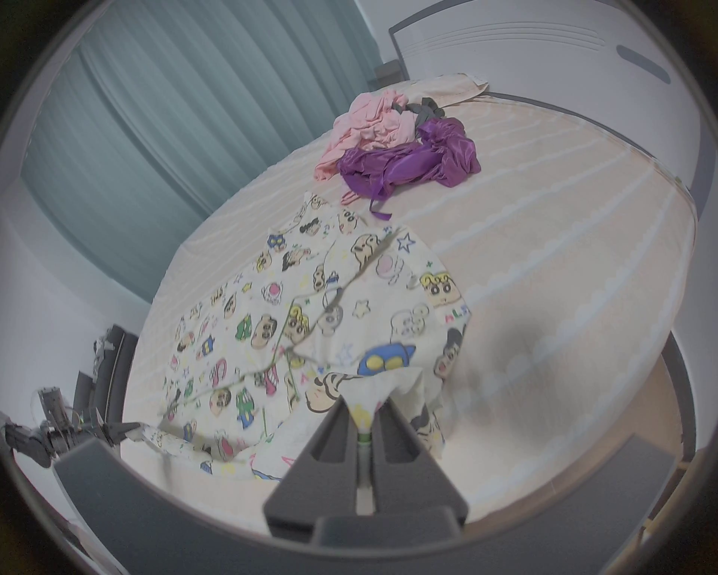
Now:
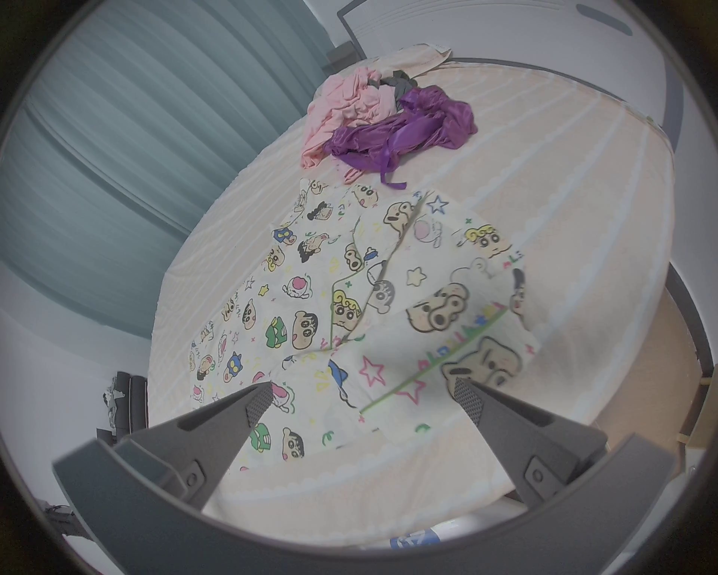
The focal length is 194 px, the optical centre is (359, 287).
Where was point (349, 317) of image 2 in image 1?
[298, 331]
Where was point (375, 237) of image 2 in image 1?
[340, 263]
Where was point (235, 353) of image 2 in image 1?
[210, 336]
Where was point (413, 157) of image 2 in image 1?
[408, 188]
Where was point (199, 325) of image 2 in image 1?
[191, 303]
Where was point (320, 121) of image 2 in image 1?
[339, 138]
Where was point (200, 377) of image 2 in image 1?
[179, 349]
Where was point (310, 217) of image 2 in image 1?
[302, 230]
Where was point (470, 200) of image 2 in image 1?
[442, 243]
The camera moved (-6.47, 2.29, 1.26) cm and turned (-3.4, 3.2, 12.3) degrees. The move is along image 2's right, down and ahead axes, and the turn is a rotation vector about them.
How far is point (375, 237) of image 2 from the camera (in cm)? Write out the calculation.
Same point in image 1: (340, 263)
Lens distortion: small
With the camera's turn undone = (340, 263) rotated by (3.4, -3.2, -12.3) degrees = (323, 257)
Shift in x = 323 - 375 = -52 px
Pixels from centre = 323 - 359 = -36 px
Depth = (focal length * move right - pixels from centre * move ahead) / shift = (194 * (-6.47) - (-36) * 1.26) / (-52) = (-1255.18 - (-45.36)) / (-52) = -1209.82 / (-52) = 23.3 cm
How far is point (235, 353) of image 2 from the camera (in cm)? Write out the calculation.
Same point in image 1: (210, 336)
Lens distortion: too large to triangulate
Depth: about 29.2 cm
